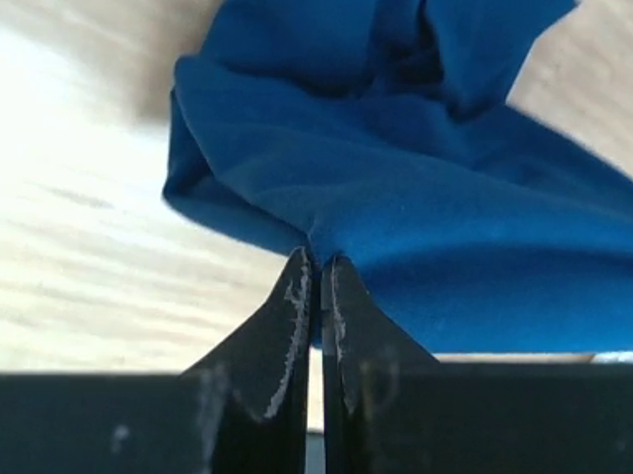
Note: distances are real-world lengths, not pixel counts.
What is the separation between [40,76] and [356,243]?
0.165 m

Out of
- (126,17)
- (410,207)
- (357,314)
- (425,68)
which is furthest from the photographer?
(425,68)

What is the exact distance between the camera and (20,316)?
309 millimetres

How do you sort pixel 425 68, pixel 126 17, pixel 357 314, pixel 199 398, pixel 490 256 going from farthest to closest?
pixel 425 68, pixel 126 17, pixel 490 256, pixel 357 314, pixel 199 398

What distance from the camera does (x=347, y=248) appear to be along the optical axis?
165mm

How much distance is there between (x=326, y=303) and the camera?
11.4 cm

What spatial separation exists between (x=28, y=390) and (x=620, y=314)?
23.5 centimetres

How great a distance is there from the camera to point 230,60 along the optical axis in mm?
277

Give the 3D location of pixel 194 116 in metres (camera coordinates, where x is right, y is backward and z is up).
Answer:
(-0.046, -0.245, 0.046)

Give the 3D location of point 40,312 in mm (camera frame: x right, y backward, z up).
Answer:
(-130, -313, -35)

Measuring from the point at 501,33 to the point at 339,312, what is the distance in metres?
0.276

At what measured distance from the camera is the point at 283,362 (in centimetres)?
8.6

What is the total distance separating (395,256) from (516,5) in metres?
0.214

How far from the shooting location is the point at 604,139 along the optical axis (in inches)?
17.15

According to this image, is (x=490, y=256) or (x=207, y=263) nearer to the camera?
(x=490, y=256)

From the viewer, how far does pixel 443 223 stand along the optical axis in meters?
0.190

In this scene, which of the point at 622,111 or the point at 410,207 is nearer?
the point at 410,207

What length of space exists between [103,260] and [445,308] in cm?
18.2

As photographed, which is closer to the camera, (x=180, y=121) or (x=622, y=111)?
(x=180, y=121)

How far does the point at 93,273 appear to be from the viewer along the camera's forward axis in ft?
1.033

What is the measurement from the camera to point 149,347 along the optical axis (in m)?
0.352

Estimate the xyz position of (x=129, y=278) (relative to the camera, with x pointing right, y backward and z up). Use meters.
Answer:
(-0.092, -0.325, -0.020)

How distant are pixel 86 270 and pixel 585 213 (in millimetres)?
222
